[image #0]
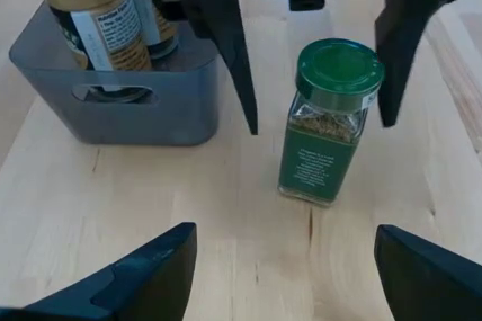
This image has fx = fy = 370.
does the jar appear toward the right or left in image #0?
Right
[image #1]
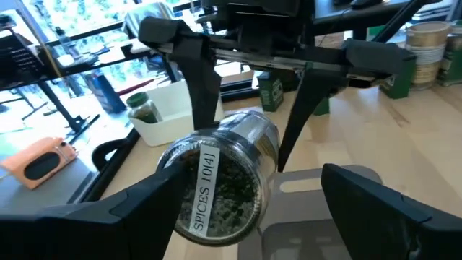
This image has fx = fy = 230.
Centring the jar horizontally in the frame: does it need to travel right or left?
Right
